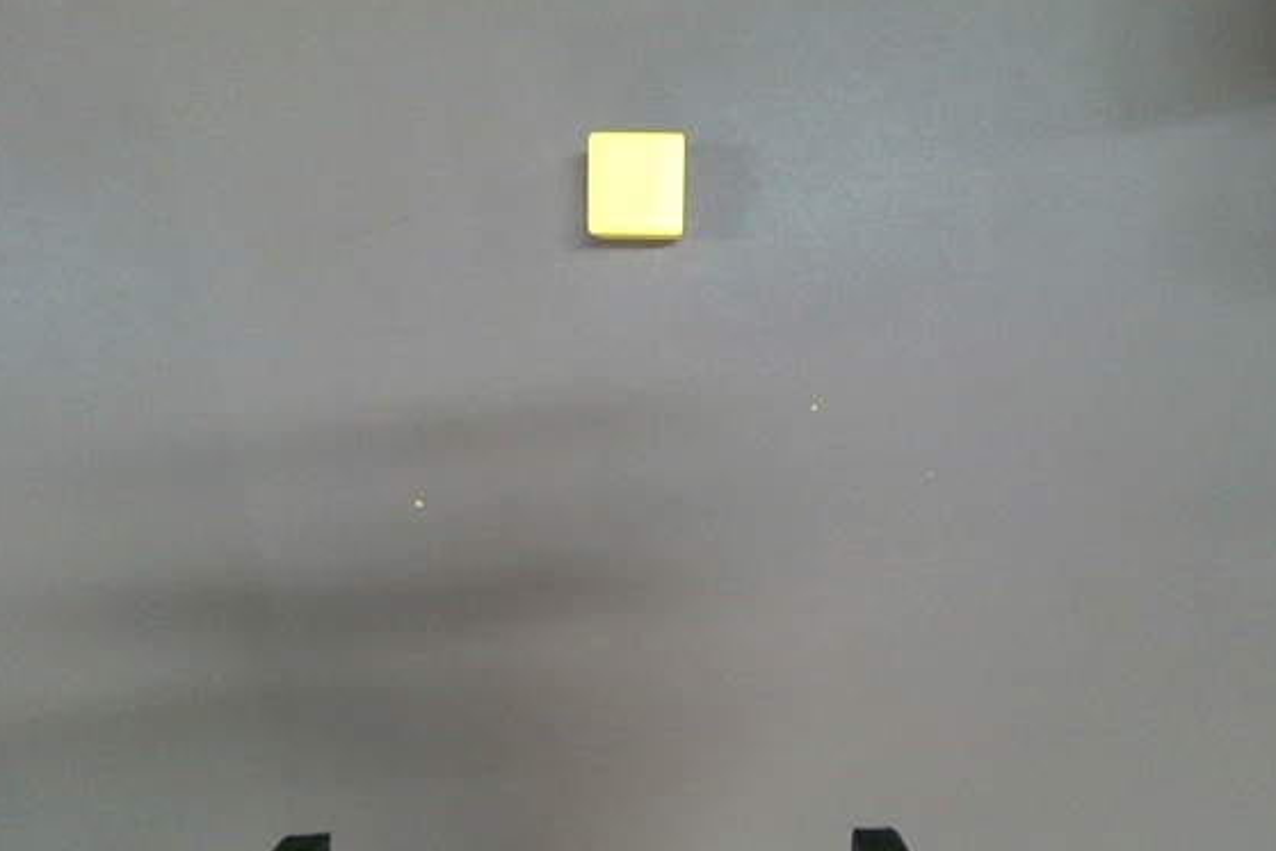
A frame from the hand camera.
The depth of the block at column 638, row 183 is 45.0 centimetres.
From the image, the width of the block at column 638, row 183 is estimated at 5.1 centimetres.
